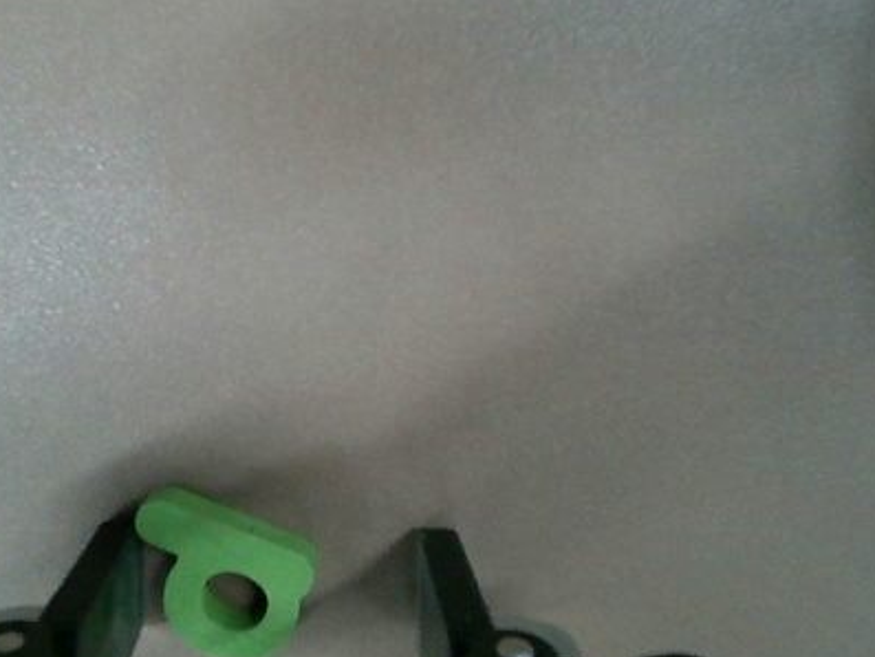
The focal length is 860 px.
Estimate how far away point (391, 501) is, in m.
0.15
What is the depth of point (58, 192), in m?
0.14
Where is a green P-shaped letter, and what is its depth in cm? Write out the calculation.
Position in the image: (214, 541)
Endpoints: (187, 643), (239, 512)
Span in pixels = √((239 − 187)² + (643 − 512)²) = 141 px
Real span ≈ 2.5 cm
Distance = focal length × real span / span in pixels = 860 × 2.5 / 141 = 15.2 cm
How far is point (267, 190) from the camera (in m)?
0.14
